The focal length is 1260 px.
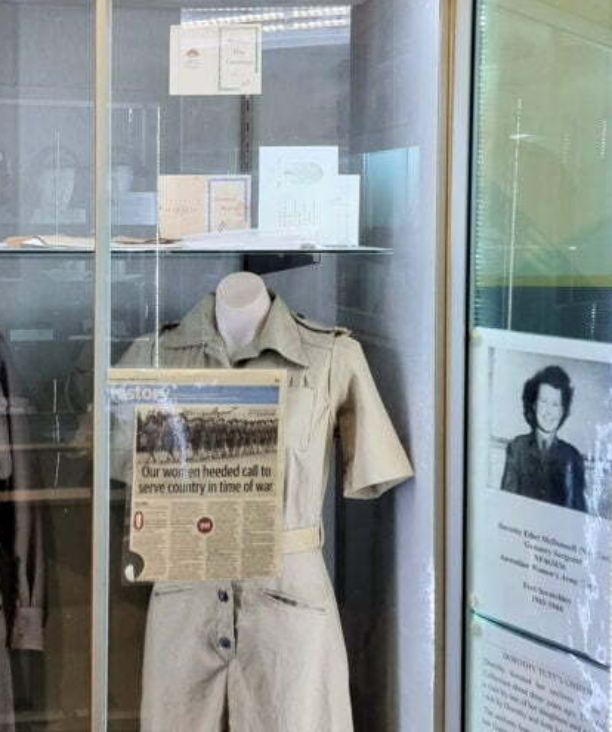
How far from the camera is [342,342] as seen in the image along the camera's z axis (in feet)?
7.61

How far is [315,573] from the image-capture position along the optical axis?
7.49ft

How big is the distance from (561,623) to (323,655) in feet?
1.50

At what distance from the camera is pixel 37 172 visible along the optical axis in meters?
2.20

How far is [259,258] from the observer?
2.30m

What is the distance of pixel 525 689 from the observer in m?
2.13

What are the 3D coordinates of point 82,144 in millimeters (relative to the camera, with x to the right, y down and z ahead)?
(-396, -392, 2201)

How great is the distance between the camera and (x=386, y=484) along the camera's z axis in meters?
2.32

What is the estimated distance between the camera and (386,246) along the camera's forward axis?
2.34 metres

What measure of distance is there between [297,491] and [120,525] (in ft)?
1.07

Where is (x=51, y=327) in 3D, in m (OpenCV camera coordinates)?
(-0.46, -0.07, 2.25)

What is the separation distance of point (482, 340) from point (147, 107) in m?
0.71

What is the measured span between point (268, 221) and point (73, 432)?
524mm

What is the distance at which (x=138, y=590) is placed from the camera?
230cm

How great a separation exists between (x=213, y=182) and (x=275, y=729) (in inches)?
39.1

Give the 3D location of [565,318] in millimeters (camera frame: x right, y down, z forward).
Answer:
(413, -76, 2046)

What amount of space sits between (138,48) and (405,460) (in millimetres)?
877

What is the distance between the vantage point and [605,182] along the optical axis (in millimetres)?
2021
